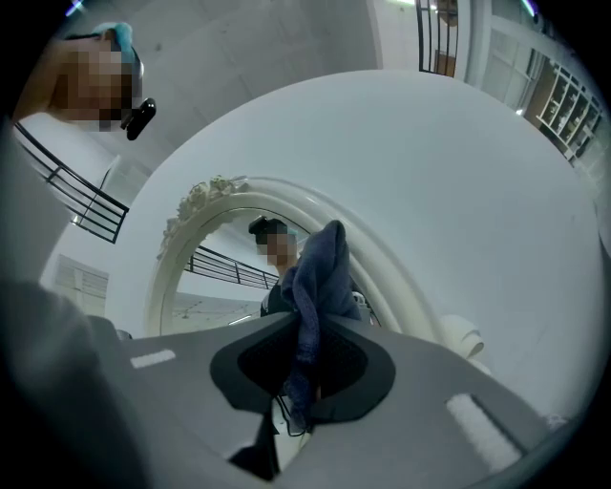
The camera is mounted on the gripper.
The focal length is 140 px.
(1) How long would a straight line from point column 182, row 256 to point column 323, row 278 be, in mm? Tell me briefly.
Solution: That's roughly 360 mm.
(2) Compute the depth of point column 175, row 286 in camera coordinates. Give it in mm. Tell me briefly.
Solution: Estimated at 279 mm.
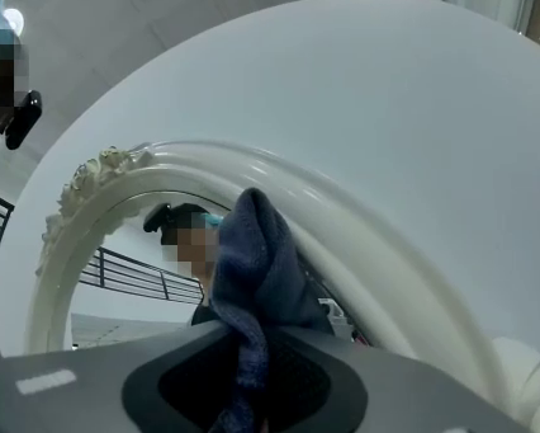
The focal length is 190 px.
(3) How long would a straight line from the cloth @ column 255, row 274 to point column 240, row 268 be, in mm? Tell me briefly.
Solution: That's roughly 8 mm.
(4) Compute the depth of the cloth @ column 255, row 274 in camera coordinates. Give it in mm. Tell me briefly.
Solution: Estimated at 92 mm.
